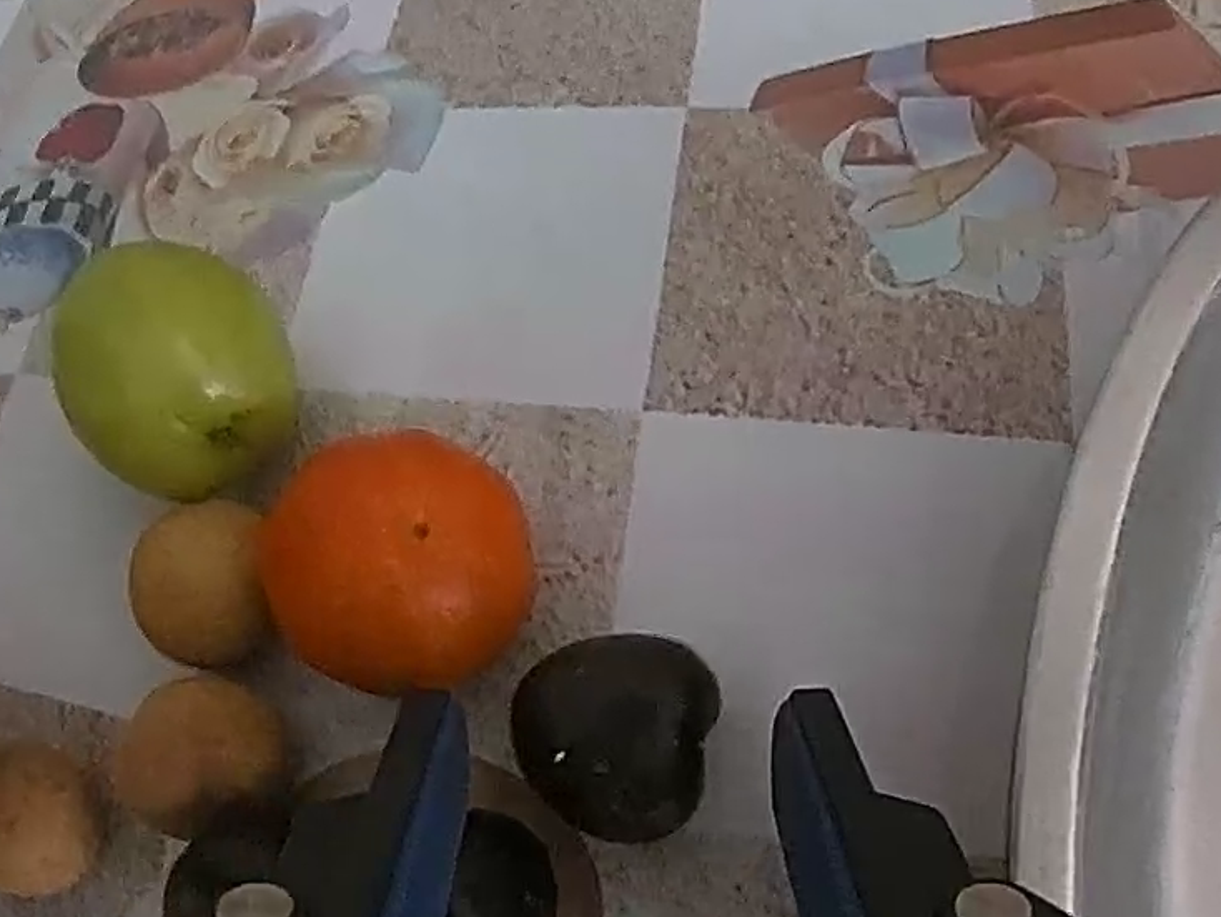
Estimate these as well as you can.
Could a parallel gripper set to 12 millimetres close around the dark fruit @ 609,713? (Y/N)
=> N.
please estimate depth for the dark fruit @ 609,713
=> About 121 millimetres.
